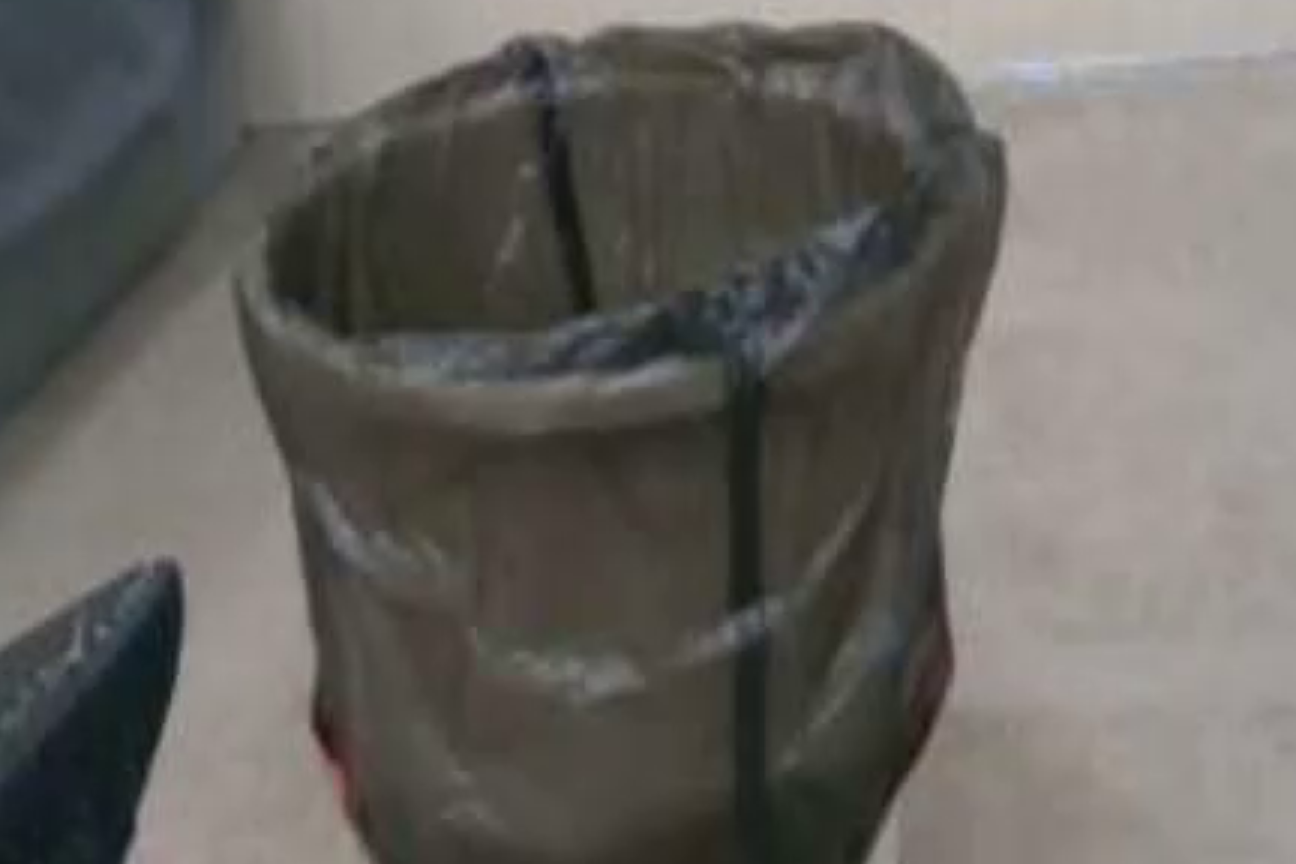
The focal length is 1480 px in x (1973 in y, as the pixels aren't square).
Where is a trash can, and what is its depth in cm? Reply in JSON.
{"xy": [625, 733], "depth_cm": 43.3}
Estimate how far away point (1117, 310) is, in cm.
103.0
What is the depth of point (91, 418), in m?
1.047
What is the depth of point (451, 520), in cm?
40.2
